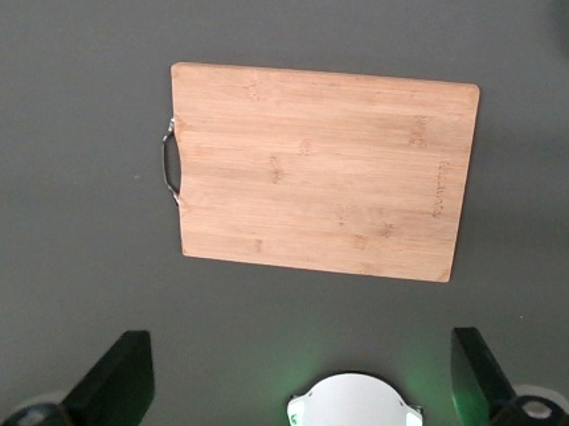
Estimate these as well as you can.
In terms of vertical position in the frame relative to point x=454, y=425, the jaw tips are further up.
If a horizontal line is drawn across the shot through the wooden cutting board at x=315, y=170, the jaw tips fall below it.
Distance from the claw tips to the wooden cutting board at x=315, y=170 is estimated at 0.419 m.
